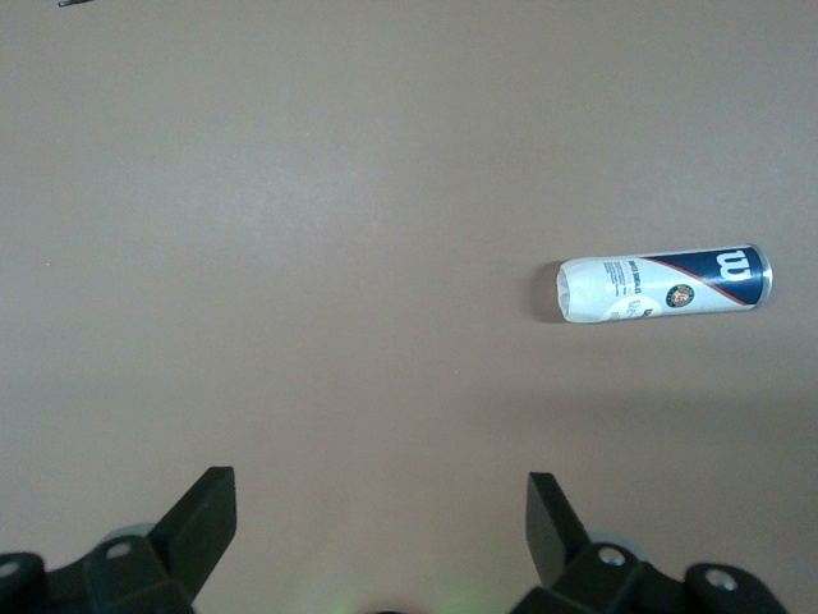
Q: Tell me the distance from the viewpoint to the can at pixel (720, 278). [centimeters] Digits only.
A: 53.4
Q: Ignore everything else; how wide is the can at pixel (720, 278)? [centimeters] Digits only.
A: 7.0
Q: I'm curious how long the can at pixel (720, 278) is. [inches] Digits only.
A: 8.9
